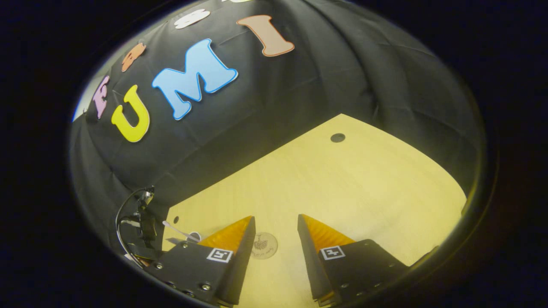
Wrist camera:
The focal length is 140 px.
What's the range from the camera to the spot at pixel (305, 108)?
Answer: About 57.3 centimetres.
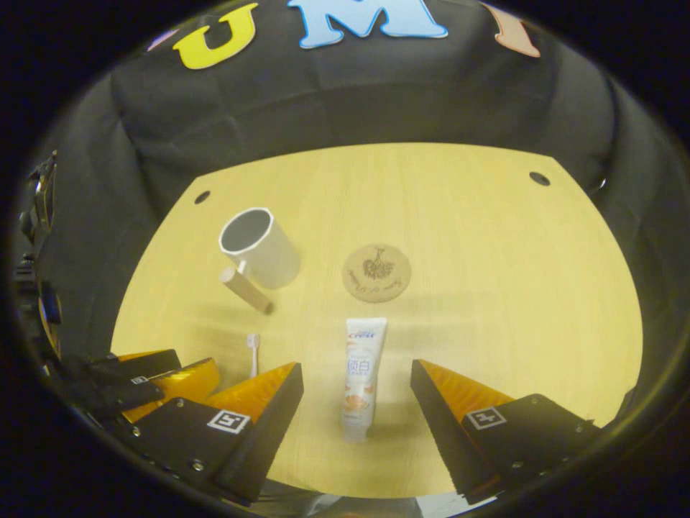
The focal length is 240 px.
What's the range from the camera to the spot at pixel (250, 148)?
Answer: About 70.7 centimetres.
